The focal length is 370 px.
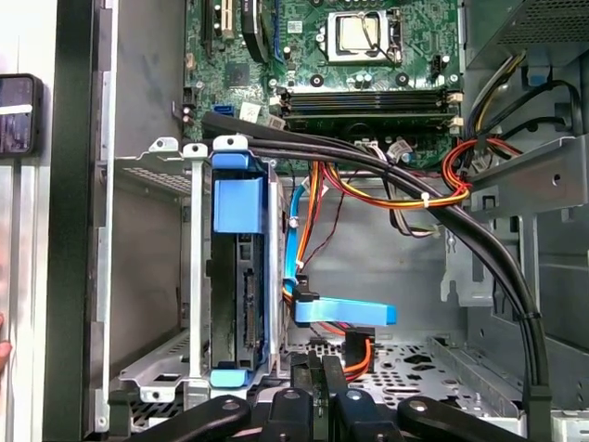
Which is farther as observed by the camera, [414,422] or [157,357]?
[157,357]

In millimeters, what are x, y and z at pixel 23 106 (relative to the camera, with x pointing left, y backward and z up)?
(255, -343, 108)

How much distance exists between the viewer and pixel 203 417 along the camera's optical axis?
0.098 m

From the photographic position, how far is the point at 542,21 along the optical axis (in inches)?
10.18

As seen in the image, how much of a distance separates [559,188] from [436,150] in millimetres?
134

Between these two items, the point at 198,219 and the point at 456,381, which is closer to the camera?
the point at 198,219

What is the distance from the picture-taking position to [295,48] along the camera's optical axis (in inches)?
12.87

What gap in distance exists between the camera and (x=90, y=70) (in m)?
0.171

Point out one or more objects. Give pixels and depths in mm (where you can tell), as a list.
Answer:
- disk (239, 276): 181 mm
- blue flat cable (346, 311)

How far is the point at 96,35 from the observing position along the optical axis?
0.176 metres

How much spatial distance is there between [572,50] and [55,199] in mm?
383

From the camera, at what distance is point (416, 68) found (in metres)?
0.320

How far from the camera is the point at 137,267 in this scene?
9.70 inches

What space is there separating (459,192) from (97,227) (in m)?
0.212

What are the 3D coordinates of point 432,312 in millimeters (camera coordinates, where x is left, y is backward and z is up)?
(-122, -322, -81)

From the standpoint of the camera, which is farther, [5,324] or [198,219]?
[5,324]

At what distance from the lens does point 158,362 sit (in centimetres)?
20.4

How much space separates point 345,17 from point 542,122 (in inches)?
7.66
